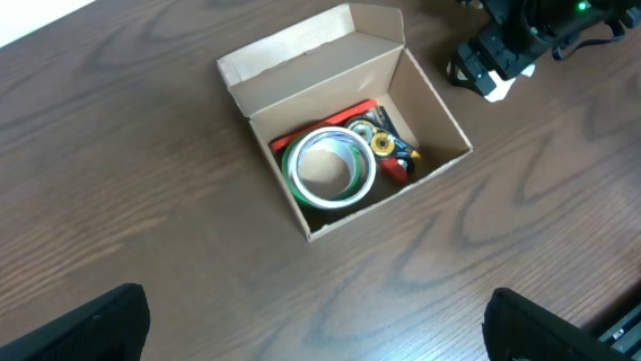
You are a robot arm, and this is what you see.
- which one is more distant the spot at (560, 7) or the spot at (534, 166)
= spot at (534, 166)
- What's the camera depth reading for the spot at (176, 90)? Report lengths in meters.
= 0.500
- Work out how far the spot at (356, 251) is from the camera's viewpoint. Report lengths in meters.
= 0.449
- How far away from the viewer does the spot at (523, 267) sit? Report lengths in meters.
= 0.446
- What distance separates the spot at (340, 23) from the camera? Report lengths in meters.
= 0.503
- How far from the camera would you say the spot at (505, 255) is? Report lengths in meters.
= 0.450
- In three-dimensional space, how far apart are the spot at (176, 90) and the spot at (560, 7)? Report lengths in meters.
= 0.449
